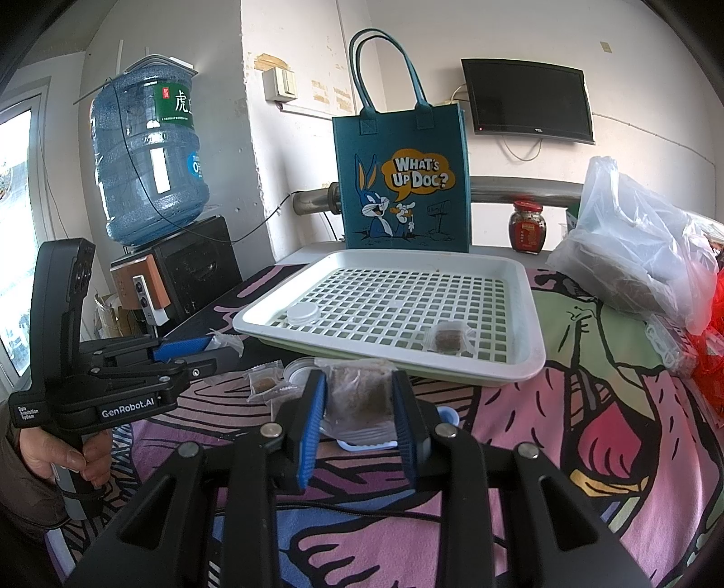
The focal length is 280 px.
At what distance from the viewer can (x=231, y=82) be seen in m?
0.431

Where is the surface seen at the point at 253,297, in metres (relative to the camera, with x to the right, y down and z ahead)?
(-0.171, -0.012, 0.432)

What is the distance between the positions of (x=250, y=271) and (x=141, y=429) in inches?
20.37

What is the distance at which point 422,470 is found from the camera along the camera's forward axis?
0.215ft

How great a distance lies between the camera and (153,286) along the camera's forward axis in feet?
1.337

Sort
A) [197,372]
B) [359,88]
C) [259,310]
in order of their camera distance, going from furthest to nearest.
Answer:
[359,88] > [259,310] > [197,372]

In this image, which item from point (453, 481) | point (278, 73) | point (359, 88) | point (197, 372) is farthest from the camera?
point (278, 73)

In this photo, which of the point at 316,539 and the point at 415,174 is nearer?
the point at 316,539

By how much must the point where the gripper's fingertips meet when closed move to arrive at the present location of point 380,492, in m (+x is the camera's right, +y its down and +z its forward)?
(0.012, 0.079, 0.014)

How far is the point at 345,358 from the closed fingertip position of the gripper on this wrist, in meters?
0.098

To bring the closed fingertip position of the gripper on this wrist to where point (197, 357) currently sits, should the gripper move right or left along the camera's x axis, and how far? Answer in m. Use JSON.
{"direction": "left", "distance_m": 0.109}

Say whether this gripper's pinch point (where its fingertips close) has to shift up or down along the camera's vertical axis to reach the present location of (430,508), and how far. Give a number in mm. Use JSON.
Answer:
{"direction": "down", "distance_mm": 82}

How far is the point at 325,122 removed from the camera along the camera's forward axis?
759 mm

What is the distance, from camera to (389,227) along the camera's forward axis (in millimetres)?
535

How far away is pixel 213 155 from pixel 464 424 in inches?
28.15

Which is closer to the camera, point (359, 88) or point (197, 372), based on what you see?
point (197, 372)

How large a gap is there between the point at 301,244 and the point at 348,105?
2.172 ft

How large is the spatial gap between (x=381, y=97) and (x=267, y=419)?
5.476ft

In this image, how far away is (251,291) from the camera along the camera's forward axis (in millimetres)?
453

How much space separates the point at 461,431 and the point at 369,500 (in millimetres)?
105

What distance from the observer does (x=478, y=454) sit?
63 mm

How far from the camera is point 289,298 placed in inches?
14.64

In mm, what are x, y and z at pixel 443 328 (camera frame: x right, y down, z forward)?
(75, 21, 238)

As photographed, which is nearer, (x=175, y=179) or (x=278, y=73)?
(x=175, y=179)

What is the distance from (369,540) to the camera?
0.114 metres

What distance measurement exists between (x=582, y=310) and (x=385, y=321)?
25.6 centimetres

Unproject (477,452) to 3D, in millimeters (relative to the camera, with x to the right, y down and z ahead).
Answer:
(33, 41, 64)
